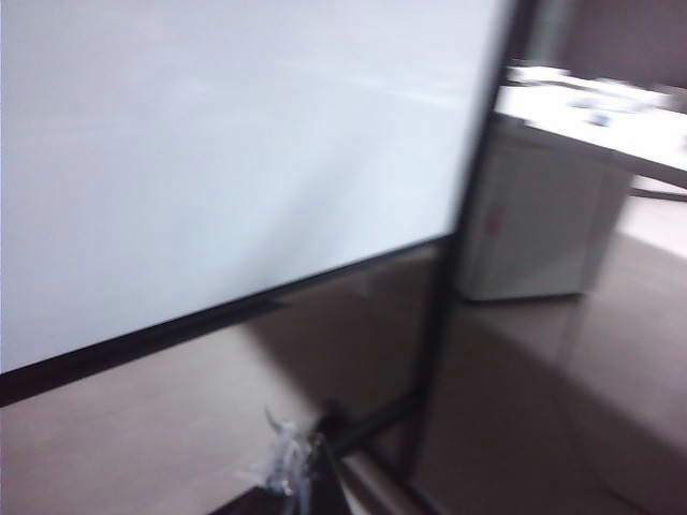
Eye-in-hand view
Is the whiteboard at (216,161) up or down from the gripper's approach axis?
down
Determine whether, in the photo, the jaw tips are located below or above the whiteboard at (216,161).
below
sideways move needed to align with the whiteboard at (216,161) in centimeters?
left by 12.1 centimetres
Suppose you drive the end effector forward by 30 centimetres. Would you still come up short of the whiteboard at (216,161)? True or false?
true
